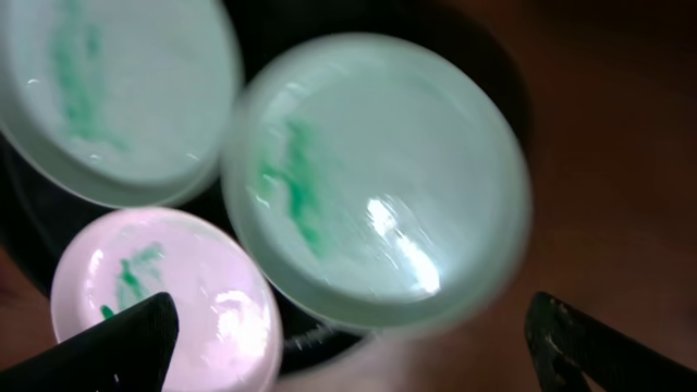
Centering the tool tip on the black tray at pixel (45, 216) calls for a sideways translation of 24.9 centimeters left.
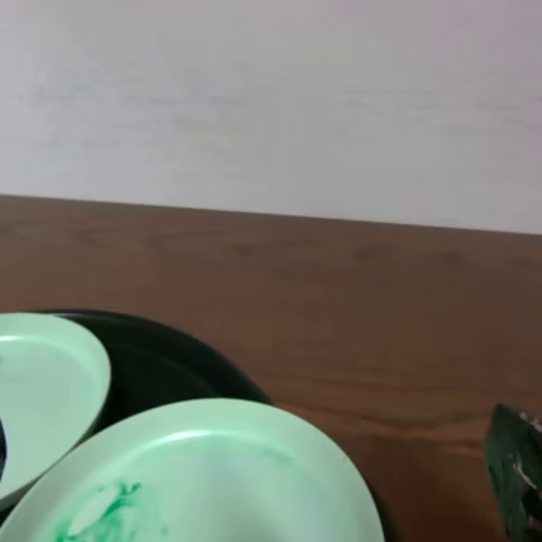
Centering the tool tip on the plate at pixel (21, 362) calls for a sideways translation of 16.3 centimeters left.
